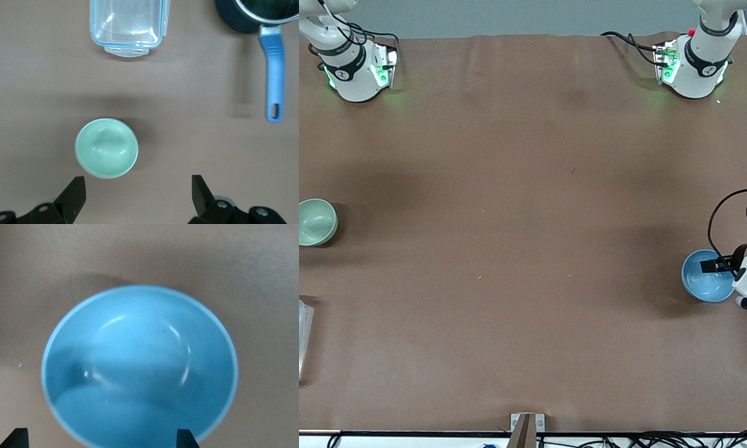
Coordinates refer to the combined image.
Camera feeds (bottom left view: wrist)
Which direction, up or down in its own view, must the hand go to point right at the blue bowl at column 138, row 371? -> up
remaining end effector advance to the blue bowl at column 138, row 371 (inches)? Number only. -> 2.0
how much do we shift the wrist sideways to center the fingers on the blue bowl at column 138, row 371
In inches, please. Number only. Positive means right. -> 1.1
